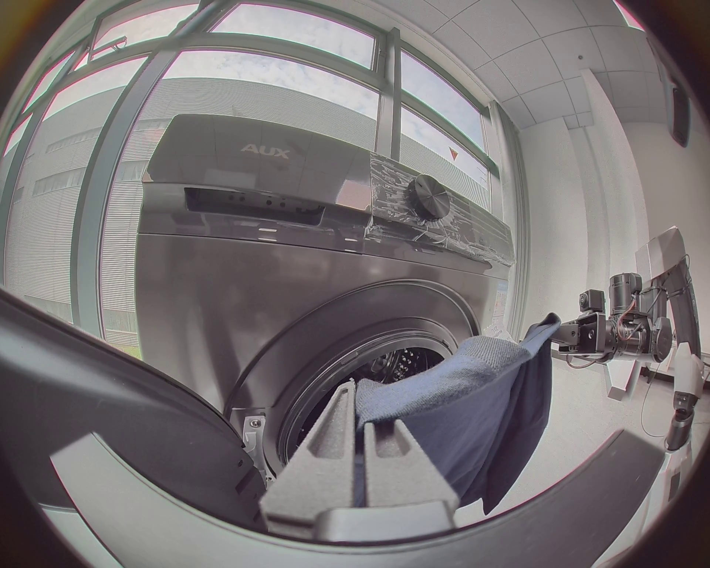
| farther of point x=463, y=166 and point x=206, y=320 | Point x=463, y=166 |
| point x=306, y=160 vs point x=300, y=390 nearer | Point x=306, y=160 |
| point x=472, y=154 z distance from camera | 143.9 cm |
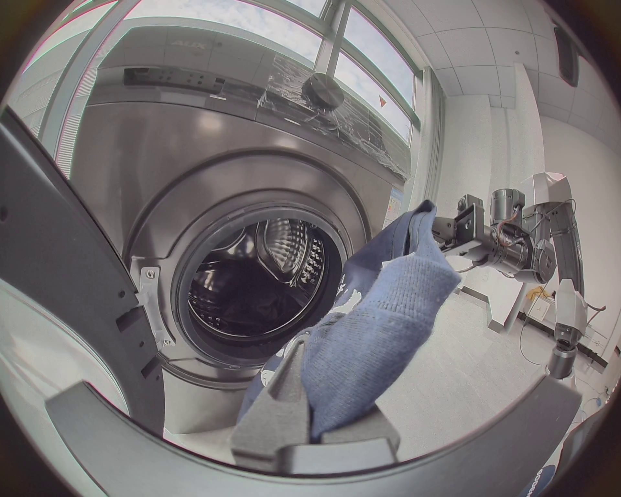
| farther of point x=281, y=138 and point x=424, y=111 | Point x=424, y=111 |
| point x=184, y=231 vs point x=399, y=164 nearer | Point x=184, y=231 |
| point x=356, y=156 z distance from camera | 25.5 cm |
